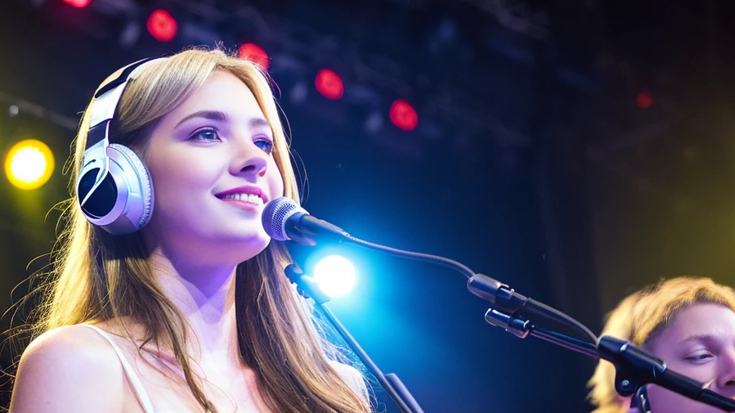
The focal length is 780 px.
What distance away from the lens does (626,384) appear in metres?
1.45

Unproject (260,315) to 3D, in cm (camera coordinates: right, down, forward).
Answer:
(-33, 33, 237)

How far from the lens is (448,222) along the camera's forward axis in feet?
17.9

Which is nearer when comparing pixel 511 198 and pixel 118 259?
pixel 118 259

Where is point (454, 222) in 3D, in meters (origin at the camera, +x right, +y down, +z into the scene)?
(0.61, 0.11, 5.49)

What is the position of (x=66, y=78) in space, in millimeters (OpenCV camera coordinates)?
(-1577, -673, 4046)

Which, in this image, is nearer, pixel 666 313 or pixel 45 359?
pixel 45 359

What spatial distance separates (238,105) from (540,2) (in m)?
3.33

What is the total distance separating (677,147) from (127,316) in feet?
15.4

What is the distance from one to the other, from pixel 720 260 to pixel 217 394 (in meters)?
4.68

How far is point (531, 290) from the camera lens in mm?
5545

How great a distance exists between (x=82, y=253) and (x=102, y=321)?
0.31 meters

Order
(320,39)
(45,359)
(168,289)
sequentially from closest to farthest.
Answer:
(45,359), (168,289), (320,39)

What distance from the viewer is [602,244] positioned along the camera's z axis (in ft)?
19.0

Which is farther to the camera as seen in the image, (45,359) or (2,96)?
(2,96)

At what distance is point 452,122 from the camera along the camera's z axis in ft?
17.4

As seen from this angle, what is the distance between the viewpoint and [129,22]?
13.5 feet

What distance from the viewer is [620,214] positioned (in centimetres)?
580

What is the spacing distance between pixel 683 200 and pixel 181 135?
4574 mm

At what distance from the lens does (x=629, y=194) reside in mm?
5803

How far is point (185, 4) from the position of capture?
4249 mm

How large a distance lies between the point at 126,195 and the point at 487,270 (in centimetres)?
375

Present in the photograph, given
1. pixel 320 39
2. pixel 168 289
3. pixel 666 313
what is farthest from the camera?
pixel 320 39
